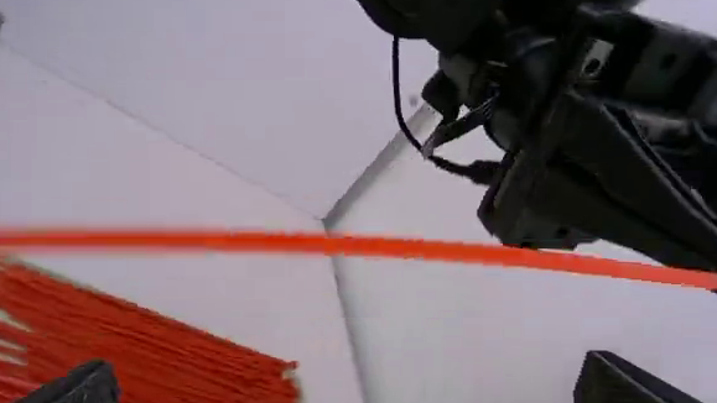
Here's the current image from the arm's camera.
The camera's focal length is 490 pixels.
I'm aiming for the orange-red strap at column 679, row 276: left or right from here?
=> right
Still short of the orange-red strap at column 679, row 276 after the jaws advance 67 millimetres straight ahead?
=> no
